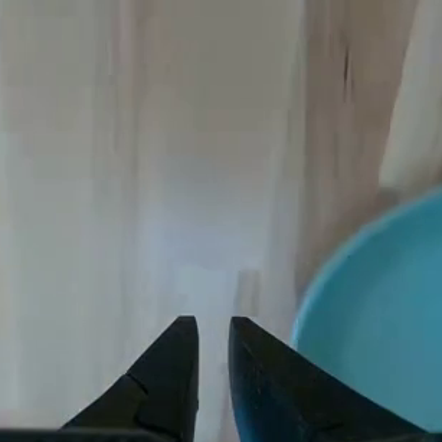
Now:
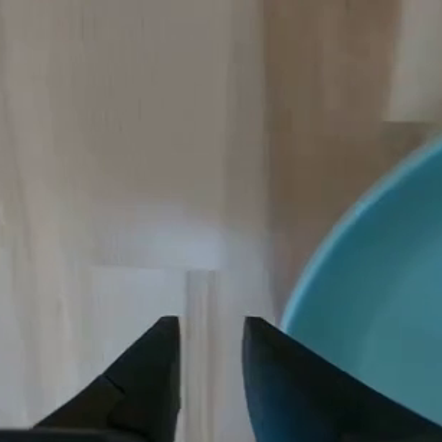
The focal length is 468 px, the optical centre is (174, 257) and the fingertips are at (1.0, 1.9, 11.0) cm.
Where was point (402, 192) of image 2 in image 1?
[382, 232]
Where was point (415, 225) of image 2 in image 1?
[390, 253]
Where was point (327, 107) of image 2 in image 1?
[340, 174]
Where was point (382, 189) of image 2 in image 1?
[371, 230]
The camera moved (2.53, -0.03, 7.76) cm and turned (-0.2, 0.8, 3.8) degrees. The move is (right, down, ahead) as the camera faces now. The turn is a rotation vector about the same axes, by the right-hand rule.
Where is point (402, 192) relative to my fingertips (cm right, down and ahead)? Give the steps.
Match in image 1: (382, 232)
Lens distortion: small
With the camera's turn undone = (382, 232) rotated by (0.2, -0.8, -3.8) degrees = (372, 217)
Shift in x = 372 - 402 = -30 px
Pixels from centre = 372 - 174 = 198 px
Depth = (focal length * move right - pixels from centre * move ahead) / shift = (468 * 2.53 - 198 * 7.76) / (-30) = (1184.04 - 1536.48) / (-30) = -352.44 / (-30) = 11.7 cm
Right of the camera = (x - centre x) * depth / focal length = (402 - 174) * 11.7 / 468 = 5.7 cm
Down from the camera = (y - centre y) * depth / focal length = (192 - 257) * 11.7 / 468 = -1.6 cm
From the fingertips = (right, down, depth) - fingertips = (5.7, -1.6, 11.7) - (1.0, 1.9, 11.0) = (4.7, -3.5, 0.7) cm
Would closing now pinch that exact spot? no
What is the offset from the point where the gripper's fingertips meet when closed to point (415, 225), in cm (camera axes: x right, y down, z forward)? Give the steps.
Match in image 1: (390, 253)
Lens distortion: small
With the camera's turn undone = (390, 253) rotated by (0.2, -0.8, -3.8) degrees = (381, 237)
Shift in x = 381 - 415 = -34 px
Pixels from centre = 381 - 174 = 207 px
Depth = (focal length * move right - pixels from centre * move ahead) / shift = (468 * 2.53 - 207 * 7.76) / (-34) = (1184.04 - 1606.32) / (-34) = -422.28 / (-34) = 12.4 cm
Right of the camera = (x - centre x) * depth / focal length = (415 - 174) * 12.4 / 468 = 6.4 cm
Down from the camera = (y - centre y) * depth / focal length = (225 - 257) * 12.4 / 468 = -0.8 cm
From the fingertips = (right, down, depth) - fingertips = (6.4, -0.8, 12.4) - (1.0, 1.9, 11.0) = (5.4, -2.7, 1.4) cm
Would closing now pinch that exact spot? no
